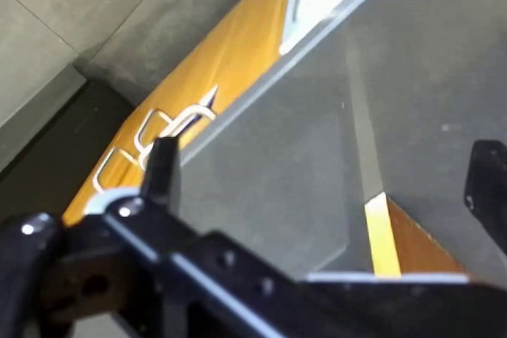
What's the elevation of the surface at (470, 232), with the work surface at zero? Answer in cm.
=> 0.0 centimetres
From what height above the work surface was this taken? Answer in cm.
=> 35.0 centimetres
